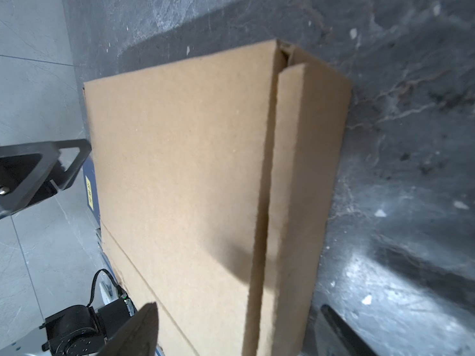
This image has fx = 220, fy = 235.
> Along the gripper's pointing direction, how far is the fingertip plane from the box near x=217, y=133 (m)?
0.034 metres
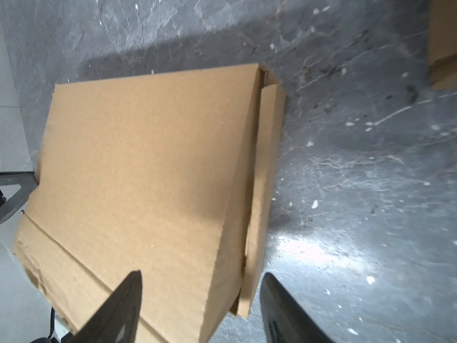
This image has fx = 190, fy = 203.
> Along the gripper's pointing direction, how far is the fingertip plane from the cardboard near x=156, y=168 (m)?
0.068 metres
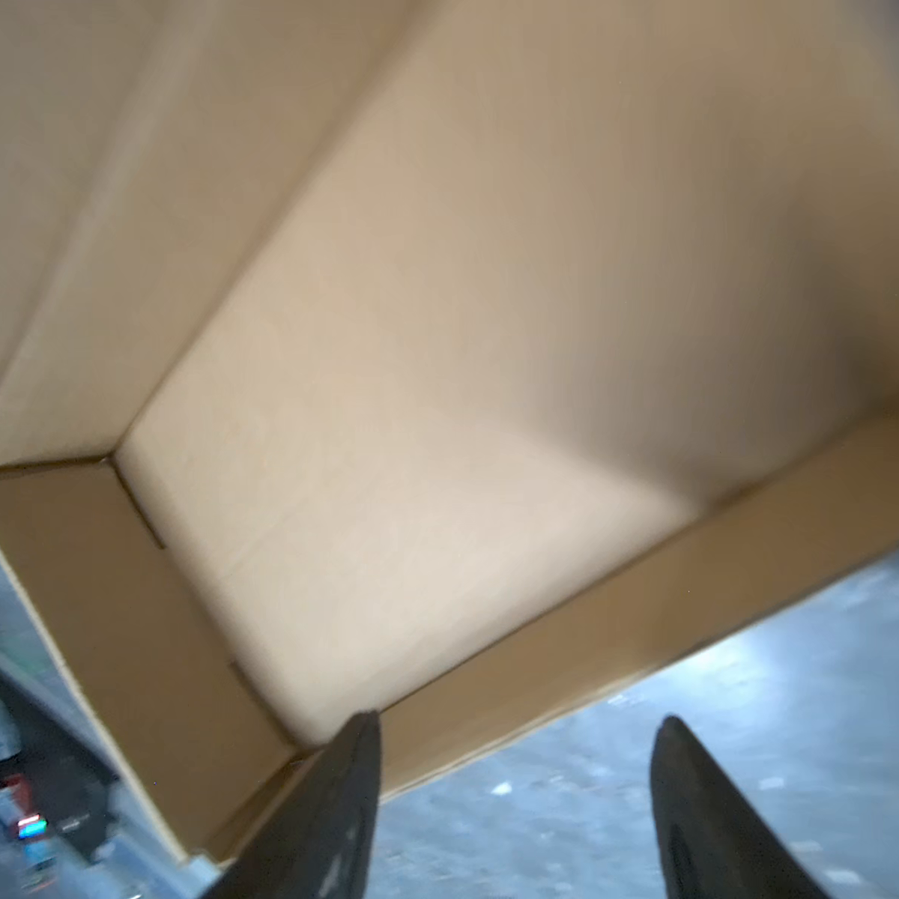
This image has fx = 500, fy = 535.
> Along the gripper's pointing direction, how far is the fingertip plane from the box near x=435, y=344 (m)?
0.100 metres
